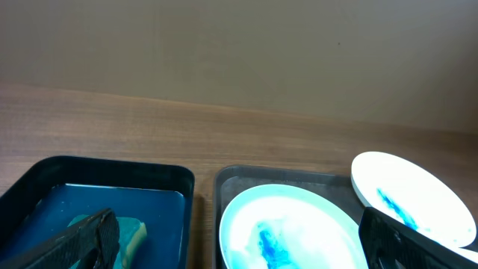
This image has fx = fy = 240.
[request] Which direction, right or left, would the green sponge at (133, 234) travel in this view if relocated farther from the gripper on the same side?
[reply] left
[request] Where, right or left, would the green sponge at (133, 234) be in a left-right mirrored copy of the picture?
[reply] right
